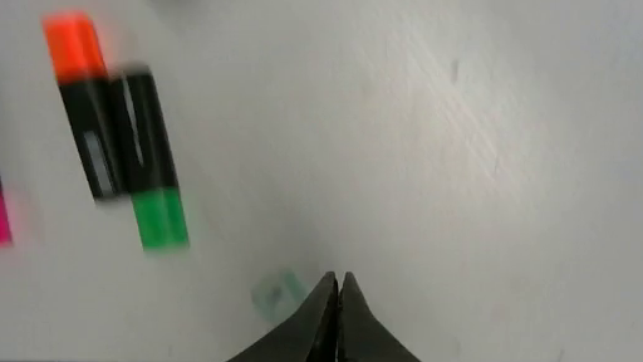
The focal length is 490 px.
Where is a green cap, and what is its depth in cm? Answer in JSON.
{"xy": [156, 208], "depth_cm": 28.0}
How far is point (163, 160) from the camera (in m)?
0.280
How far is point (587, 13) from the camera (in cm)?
26.8
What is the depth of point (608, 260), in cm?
28.5
